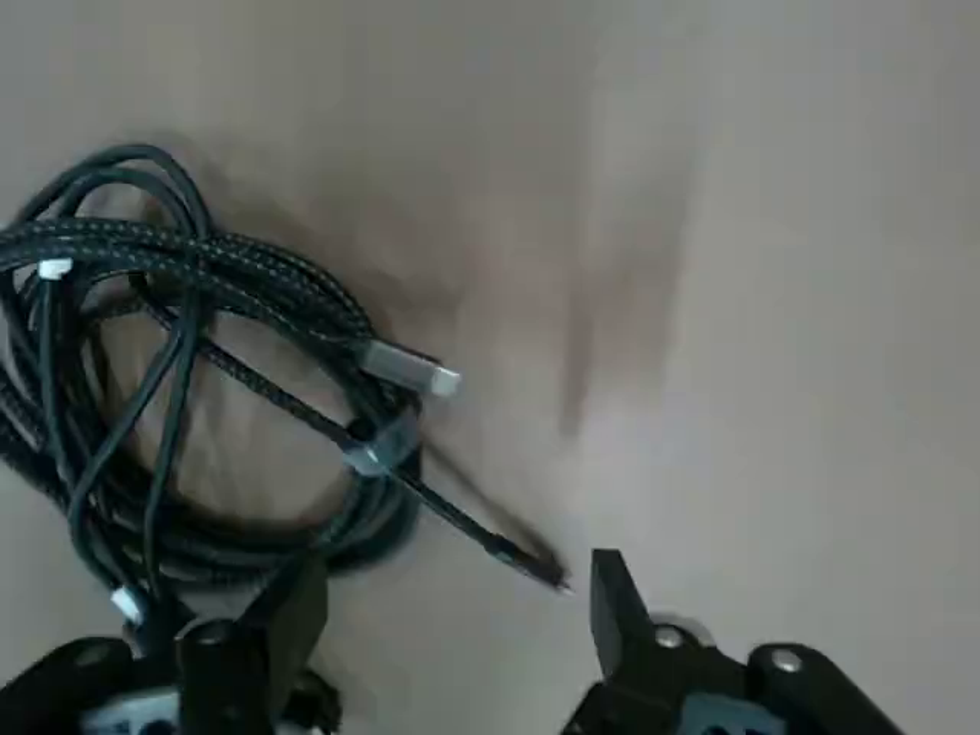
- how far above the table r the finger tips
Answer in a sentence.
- The fingertips are 5.0 cm off the table.
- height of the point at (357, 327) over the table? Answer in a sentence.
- The point at (357, 327) is 1.8 cm above the table.
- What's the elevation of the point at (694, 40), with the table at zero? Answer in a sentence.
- Relative to the table, the height of the point at (694, 40) is 0.0 cm.
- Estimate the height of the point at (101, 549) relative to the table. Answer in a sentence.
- Measured up from the table, the point at (101, 549) is at 1.5 cm.
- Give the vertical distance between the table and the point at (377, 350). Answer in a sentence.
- Relative to the table, the height of the point at (377, 350) is 2.2 cm.
